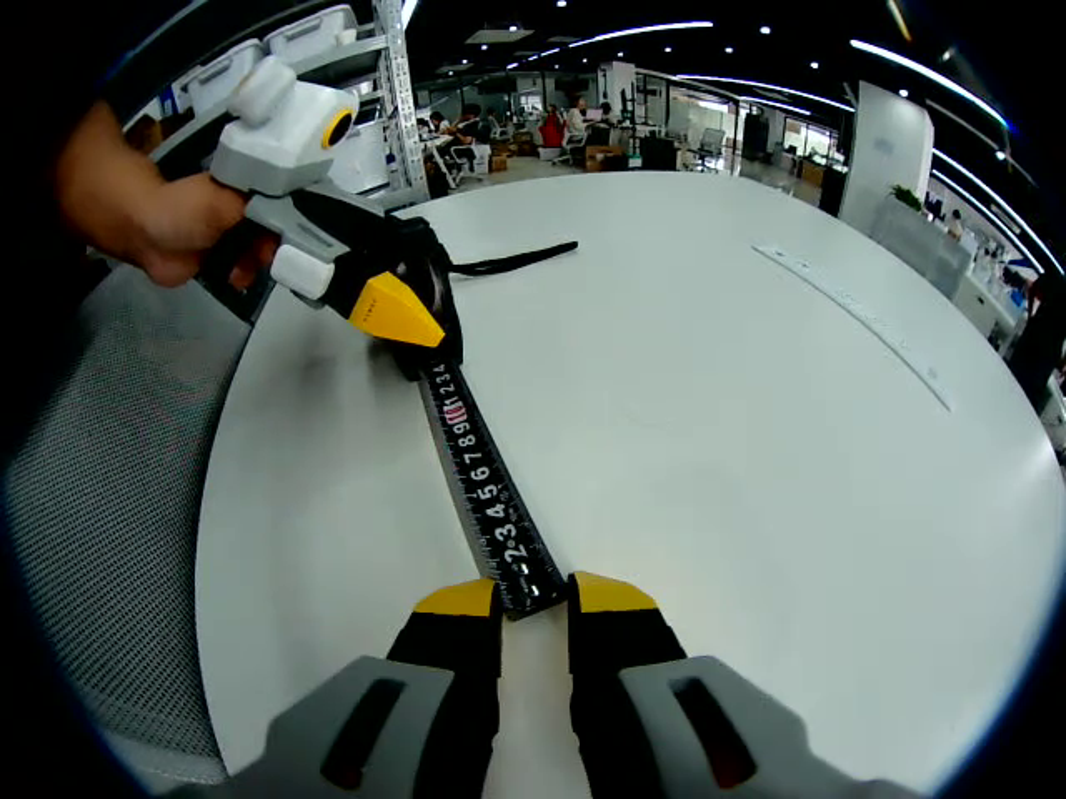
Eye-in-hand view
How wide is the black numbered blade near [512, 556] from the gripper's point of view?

roughly 2.6 cm

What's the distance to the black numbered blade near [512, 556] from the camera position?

roughly 11.8 cm

